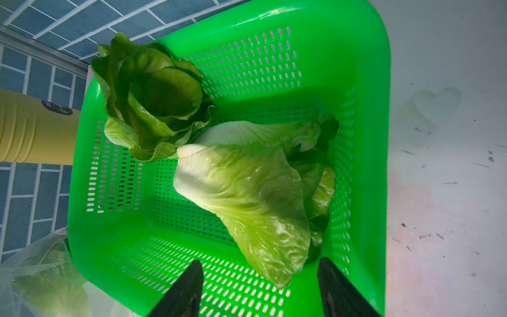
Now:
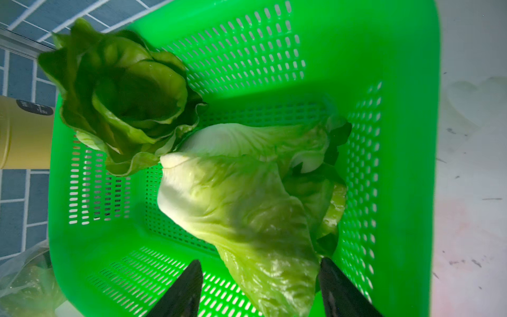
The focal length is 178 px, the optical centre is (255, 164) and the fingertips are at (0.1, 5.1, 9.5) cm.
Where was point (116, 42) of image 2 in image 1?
[148, 52]
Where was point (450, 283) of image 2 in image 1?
[420, 254]
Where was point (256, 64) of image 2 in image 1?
[261, 73]
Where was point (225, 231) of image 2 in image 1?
[237, 202]
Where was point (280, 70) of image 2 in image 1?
[280, 79]
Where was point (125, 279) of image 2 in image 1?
[139, 261]
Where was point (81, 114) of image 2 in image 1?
[117, 108]
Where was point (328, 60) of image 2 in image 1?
[319, 71]
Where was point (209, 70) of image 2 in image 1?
[220, 78]
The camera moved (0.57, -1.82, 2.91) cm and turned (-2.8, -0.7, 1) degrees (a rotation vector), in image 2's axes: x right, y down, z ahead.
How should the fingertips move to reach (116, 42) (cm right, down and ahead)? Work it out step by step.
In image 1: (148, 52)
Lens distortion: small
Corrected for the turn = (148, 52) rotated by (2.8, 0.7, -1) degrees = (145, 42)
Shift in x = 145 - 116 = 29 px
Pixels from centre = 145 - 255 = -110 px
Depth = (focal length · move right - pixels from centre · move ahead) / shift = (178 · 0.57 - (-110) · 2.91) / 29 = (101.46 - (-320.1)) / 29 = 421.56 / 29 = 14.5 cm
Right of the camera ≈ -11.3 cm
Down from the camera ≈ -9.3 cm
From the fingertips = (right, down, depth) - fingertips = (-11.3, -9.3, 14.5) - (0.1, 5.1, 9.5) = (-11.4, -14.4, 5.0) cm
Between the fingers? no
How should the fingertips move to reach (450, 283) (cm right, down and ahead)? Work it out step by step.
In image 1: (420, 254)
Lens distortion: small
Corrected for the turn = (420, 254) rotated by (2.8, 0.7, -1) degrees = (422, 241)
Shift in y = 241 - 283 = -42 px
Pixels from centre = 241 - 164 = 77 px
Depth = (focal length · move down - pixels from centre · move ahead) / shift = (178 · (-1.82) - 77 · 2.91) / (-42) = (-323.96 - 224.07) / (-42) = -548.03 / (-42) = 13.0 cm
Right of the camera ≈ 14.3 cm
Down from the camera ≈ 8.1 cm
From the fingertips = (right, down, depth) - fingertips = (14.3, 8.1, 13.0) - (0.1, 5.1, 9.5) = (14.2, 3.0, 3.5) cm
Between the fingers? no
